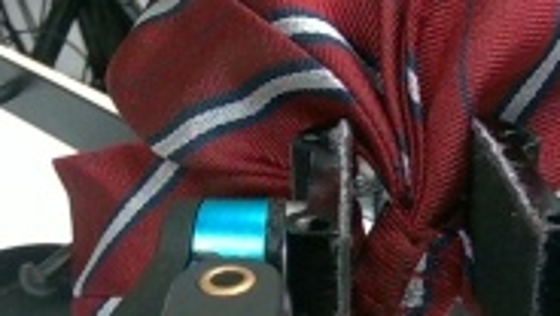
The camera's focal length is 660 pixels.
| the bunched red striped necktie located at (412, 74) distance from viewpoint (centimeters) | 9.8 |
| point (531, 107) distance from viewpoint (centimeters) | 9.7 |
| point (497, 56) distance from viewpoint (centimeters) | 9.3 |
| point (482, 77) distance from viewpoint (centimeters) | 9.4 |
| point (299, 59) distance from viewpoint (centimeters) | 9.6 |
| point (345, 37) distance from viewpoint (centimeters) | 10.1 |
